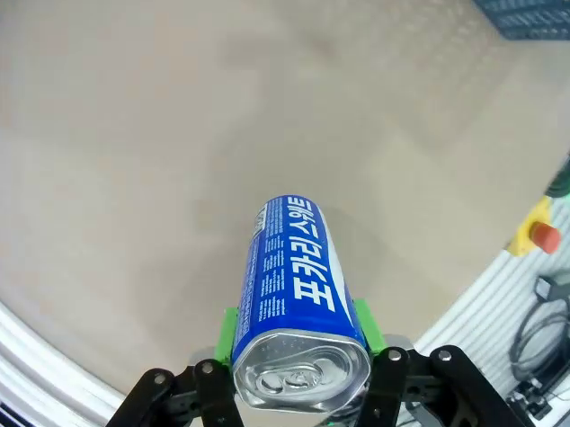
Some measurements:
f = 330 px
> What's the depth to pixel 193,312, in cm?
28.6 cm.
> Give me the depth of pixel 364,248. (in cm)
27.6 cm.
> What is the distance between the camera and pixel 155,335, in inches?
11.5 in.
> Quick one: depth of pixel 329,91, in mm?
234 mm.
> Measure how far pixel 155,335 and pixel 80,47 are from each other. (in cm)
27.6 cm.
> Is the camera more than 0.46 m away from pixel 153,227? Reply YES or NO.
NO.
